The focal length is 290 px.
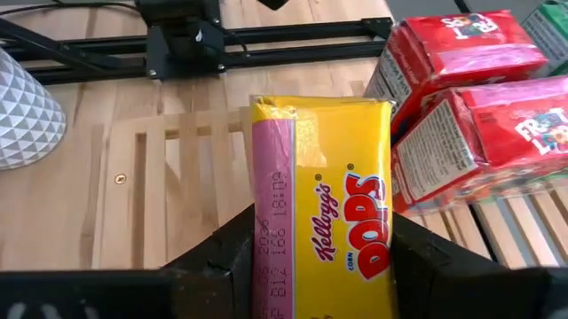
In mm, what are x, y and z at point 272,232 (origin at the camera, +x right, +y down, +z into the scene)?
(-4, 18, 73)

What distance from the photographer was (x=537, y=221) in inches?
9.56

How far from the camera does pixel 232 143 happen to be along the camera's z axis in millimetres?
248

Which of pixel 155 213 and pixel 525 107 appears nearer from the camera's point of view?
pixel 525 107

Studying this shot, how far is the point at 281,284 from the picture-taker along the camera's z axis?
0.235 ft

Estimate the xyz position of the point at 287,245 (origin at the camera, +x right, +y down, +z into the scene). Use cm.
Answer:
(-0.1, 2.1, 7.3)

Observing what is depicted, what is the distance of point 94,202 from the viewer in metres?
0.381

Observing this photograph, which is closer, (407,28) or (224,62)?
(407,28)

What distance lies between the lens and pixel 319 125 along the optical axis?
76mm

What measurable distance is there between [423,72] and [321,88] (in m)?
0.359

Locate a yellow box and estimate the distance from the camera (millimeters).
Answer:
[324,222], 74 millimeters

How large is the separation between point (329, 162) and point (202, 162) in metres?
0.183

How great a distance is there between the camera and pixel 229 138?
0.251 metres

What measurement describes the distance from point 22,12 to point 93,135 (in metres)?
0.298

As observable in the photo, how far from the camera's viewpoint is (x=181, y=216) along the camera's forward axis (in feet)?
0.716

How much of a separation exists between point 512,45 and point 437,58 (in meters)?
0.045

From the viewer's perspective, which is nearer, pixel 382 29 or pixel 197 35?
pixel 197 35

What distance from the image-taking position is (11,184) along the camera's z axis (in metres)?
0.380
